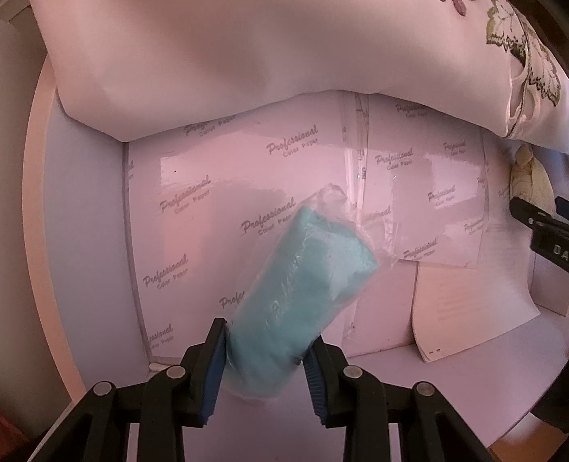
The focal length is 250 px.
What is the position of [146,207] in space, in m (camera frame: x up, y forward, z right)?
(0.014, 0.122, -0.075)

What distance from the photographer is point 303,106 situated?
130 mm

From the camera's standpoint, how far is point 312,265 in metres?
0.08

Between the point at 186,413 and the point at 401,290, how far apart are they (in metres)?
0.15

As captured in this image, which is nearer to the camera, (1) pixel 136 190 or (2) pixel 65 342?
(2) pixel 65 342

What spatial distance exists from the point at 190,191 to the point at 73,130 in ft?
0.23

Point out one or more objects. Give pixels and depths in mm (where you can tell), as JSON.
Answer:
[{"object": "loose lined paper", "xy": [471, 307], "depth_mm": 163}, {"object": "clear plastic bag", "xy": [301, 287]}]

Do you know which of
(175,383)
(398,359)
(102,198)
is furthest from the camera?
(398,359)

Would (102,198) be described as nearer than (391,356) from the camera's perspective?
Yes

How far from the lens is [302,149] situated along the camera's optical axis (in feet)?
0.43

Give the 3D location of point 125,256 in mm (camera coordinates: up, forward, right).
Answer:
(-14, 128, -96)

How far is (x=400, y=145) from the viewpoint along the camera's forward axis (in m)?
0.14

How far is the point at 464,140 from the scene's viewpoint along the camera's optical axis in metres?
0.15

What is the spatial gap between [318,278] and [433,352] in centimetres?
14.9

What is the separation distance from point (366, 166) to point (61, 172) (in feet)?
0.51

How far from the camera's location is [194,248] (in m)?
0.13

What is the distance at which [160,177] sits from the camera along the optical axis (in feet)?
0.40

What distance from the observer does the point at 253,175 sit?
0.13m
